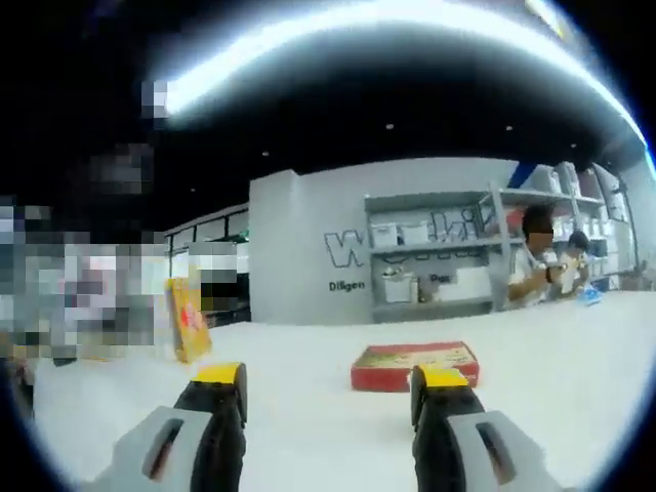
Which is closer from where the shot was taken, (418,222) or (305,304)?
(418,222)

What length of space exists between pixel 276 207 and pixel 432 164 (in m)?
2.283

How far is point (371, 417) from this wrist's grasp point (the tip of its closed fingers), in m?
0.192

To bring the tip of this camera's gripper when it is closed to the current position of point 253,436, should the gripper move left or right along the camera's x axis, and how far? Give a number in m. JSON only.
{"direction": "left", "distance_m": 0.107}

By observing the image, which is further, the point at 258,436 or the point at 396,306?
the point at 396,306

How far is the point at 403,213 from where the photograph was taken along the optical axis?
2.570 meters

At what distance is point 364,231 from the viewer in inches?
97.03

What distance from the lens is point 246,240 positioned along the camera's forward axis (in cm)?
373.6

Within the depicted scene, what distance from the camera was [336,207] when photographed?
276.7 cm

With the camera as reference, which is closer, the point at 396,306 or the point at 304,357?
the point at 304,357

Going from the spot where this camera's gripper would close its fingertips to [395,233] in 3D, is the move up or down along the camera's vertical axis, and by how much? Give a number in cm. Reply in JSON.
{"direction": "up", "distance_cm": 40.7}

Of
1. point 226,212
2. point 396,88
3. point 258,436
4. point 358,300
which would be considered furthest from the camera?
point 226,212

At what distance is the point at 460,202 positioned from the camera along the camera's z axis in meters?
2.321

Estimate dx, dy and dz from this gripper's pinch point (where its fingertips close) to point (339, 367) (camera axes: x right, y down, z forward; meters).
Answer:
(0.009, 0.166, 0.310)

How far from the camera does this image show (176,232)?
428.4cm

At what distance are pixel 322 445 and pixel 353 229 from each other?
2.616 metres

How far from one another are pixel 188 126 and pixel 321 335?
266.8 cm

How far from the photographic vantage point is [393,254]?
2.414 meters

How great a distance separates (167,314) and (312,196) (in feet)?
8.647

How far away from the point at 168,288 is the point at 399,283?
1.991 m

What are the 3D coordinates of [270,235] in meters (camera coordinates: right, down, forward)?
(-0.838, -0.432, 2.912)

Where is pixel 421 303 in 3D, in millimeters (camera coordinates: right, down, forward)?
(906, 374, 2000)

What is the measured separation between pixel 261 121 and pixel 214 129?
591mm

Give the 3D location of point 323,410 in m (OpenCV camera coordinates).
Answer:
(-0.010, 0.212, 0.268)

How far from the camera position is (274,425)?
0.226 meters

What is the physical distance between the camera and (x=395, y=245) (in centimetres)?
219.5

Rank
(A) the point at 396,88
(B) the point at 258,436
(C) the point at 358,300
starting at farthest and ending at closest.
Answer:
(C) the point at 358,300 → (A) the point at 396,88 → (B) the point at 258,436
